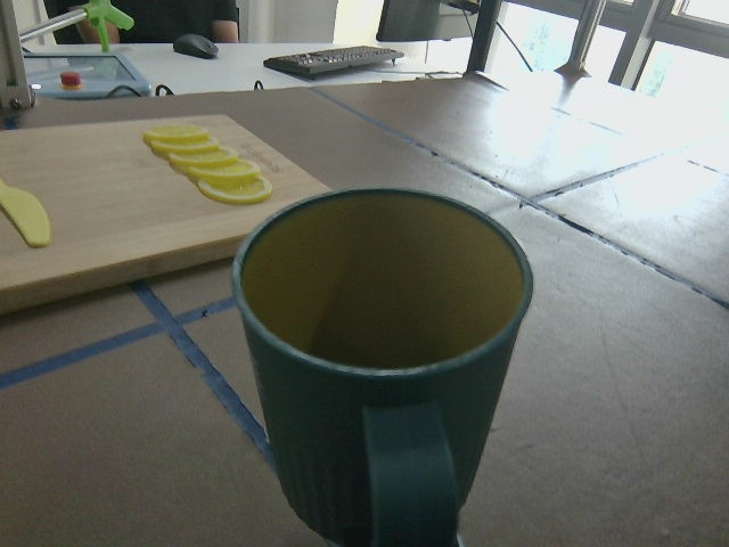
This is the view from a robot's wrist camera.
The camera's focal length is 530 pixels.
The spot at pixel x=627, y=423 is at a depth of thirty-eight centimetres.
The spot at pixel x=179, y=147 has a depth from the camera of fifty-three centimetres.
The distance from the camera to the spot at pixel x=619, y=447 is thirty-six centimetres.
